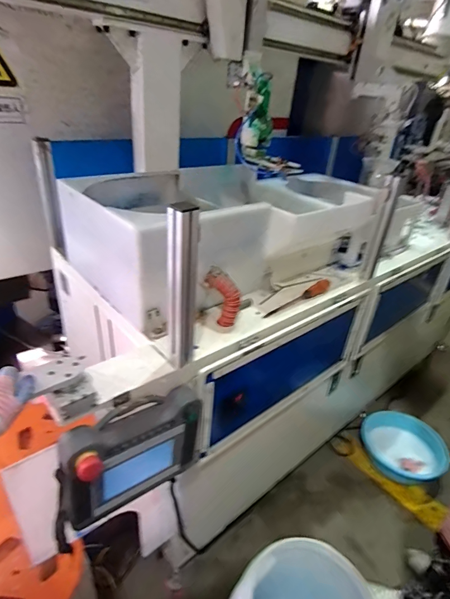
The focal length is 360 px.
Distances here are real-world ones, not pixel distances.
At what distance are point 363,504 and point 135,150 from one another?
1.618 m

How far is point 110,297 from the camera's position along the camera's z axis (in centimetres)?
119.4

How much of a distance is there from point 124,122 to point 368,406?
1781mm

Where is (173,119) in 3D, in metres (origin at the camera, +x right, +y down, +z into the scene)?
(-0.177, -0.620, 1.251)

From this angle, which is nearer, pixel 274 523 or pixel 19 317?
pixel 274 523

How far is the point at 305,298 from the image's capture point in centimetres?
105.5

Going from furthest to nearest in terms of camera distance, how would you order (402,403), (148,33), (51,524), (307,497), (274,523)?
(402,403)
(307,497)
(274,523)
(148,33)
(51,524)

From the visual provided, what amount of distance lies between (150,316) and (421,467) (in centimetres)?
142.9

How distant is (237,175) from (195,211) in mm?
946

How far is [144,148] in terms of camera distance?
123.6cm

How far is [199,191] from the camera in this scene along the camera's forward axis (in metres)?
1.441

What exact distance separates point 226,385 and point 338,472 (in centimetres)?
103.4

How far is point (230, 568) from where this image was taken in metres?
1.237

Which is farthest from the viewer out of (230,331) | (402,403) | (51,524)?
(402,403)

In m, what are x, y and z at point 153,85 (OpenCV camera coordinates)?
(-0.231, -0.692, 1.174)

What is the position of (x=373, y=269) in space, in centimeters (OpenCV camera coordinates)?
(49.8, -10.0, 122.3)

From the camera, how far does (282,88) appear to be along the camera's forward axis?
1699mm

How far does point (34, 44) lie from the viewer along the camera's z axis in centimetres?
112.2

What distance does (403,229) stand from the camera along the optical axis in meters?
1.488

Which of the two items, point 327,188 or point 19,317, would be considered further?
point 19,317

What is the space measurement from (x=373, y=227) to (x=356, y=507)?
111.4 cm

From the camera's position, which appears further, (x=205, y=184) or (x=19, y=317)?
(x=19, y=317)

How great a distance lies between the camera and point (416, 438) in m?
1.657
